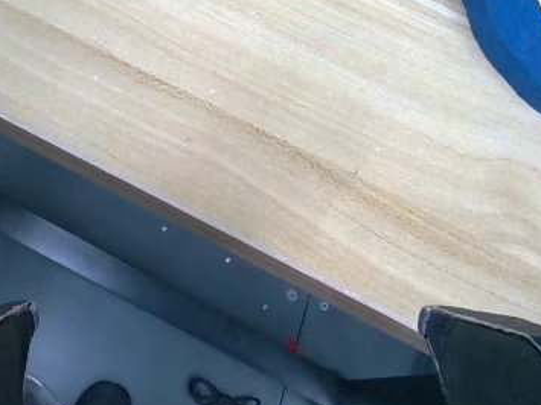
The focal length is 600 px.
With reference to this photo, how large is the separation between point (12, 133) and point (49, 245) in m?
0.565

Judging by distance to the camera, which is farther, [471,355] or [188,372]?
[188,372]

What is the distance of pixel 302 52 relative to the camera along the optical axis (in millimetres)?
208

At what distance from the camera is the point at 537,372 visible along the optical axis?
0.255 ft

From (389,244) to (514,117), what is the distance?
6.2 centimetres

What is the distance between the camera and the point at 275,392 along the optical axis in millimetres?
734

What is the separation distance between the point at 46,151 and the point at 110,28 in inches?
1.81

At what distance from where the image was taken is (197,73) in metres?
0.200

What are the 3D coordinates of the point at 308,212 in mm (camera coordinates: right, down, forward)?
(12, 3, 194)

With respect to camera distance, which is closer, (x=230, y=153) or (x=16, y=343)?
(x=16, y=343)

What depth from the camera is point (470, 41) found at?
0.221m

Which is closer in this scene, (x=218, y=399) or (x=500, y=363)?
(x=500, y=363)

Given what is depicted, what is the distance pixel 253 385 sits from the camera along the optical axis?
730mm

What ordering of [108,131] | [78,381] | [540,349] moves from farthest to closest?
1. [78,381]
2. [108,131]
3. [540,349]

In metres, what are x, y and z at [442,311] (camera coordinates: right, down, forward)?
(0.028, 0.018, 0.104)

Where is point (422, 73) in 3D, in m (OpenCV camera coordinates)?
(0.050, -0.042, 0.213)

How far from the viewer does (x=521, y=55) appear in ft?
0.691

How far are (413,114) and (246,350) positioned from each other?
1.862ft

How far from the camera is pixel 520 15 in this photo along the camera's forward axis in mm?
213

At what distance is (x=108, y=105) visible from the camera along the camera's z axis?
191 mm

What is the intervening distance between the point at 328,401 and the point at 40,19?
639 millimetres

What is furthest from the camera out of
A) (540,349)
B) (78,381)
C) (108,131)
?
(78,381)

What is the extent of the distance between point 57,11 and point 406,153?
123 mm
